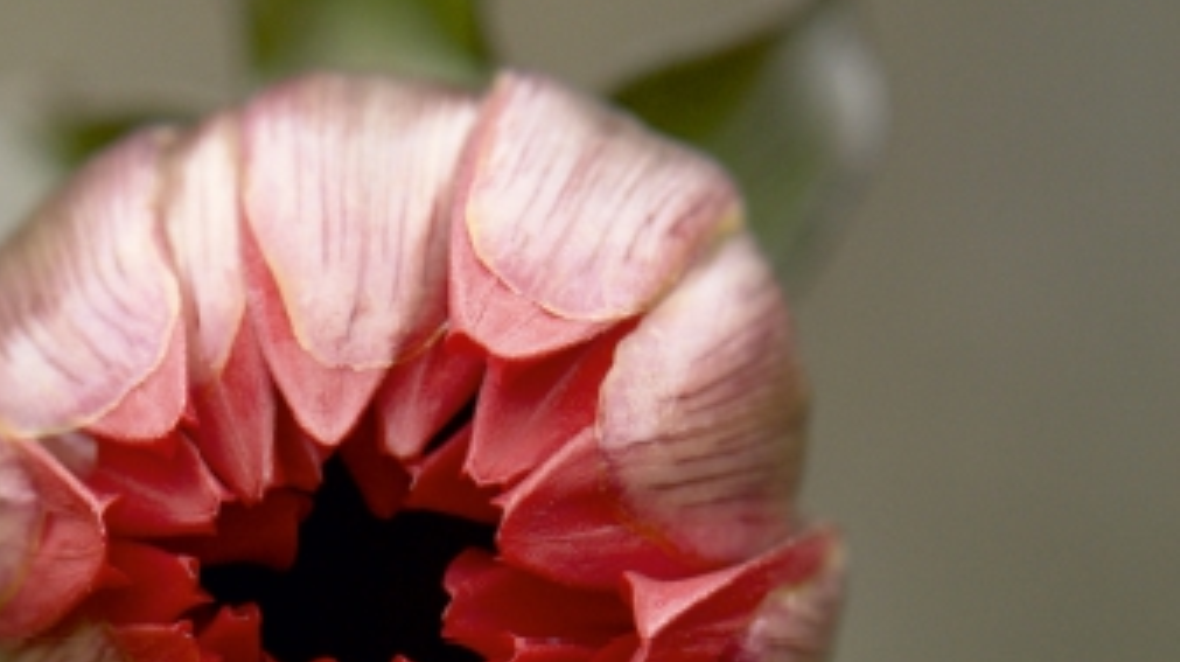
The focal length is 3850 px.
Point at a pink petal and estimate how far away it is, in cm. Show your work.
Pixel: (218, 309)
Edge pixels: (197, 131), (246, 499)
Size in the image = √((246 − 197)² + (499 − 131)²) = 371 px
Real size ≈ 1.1 cm
Distance from the camera = focal length × real size ÷ size in the image = 3850 × 1.1 ÷ 371 = 11.4 cm
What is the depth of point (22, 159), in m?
0.145
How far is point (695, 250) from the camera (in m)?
0.119
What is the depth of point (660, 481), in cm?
11.4
